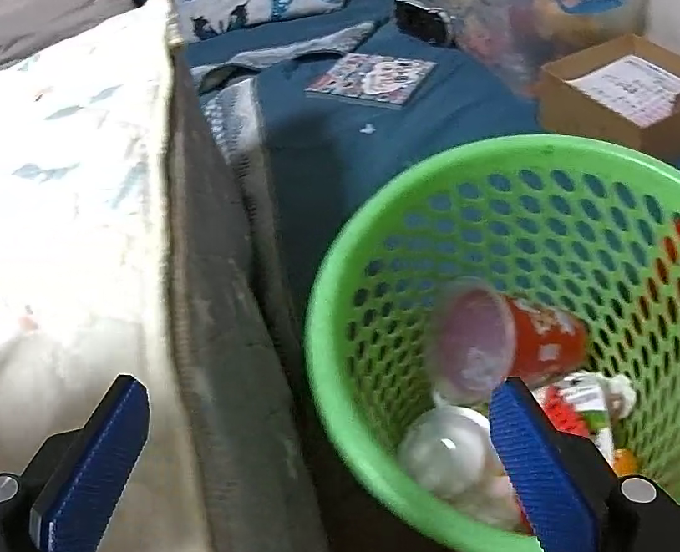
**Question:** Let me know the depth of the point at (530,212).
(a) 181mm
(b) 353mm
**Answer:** b

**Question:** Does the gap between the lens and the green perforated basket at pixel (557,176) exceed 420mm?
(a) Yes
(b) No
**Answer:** b

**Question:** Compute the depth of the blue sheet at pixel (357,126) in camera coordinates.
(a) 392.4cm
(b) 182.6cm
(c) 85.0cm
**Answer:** c

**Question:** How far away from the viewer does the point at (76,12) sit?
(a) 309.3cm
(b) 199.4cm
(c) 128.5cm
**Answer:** c

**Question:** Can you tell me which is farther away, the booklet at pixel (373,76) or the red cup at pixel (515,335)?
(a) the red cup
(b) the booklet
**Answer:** b

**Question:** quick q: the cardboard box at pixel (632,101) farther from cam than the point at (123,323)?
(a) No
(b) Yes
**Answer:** b

